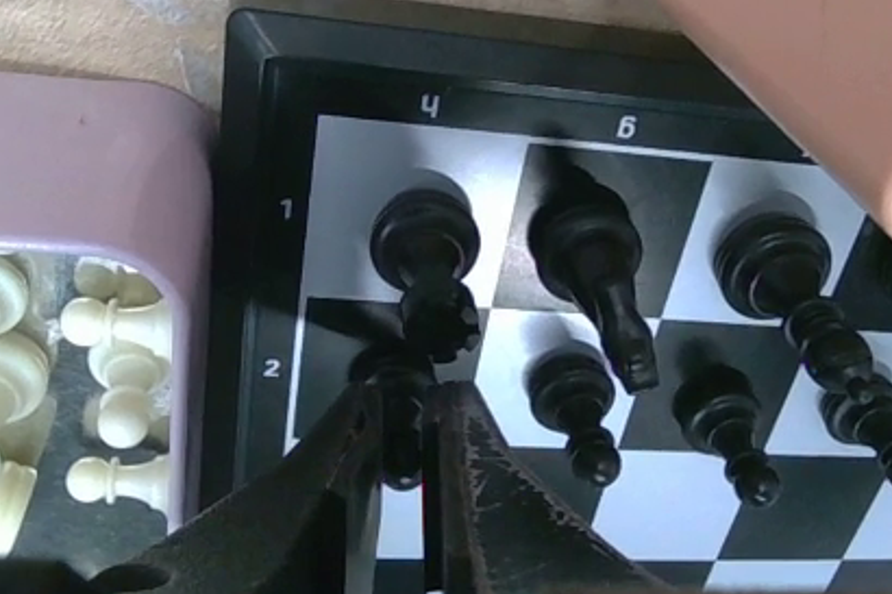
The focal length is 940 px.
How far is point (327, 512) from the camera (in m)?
0.091
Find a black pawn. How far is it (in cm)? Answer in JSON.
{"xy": [571, 386], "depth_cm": 16.7}
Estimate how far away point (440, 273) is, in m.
0.139
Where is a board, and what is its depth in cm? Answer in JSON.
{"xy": [386, 99], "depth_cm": 13.9}
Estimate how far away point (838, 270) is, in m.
0.169
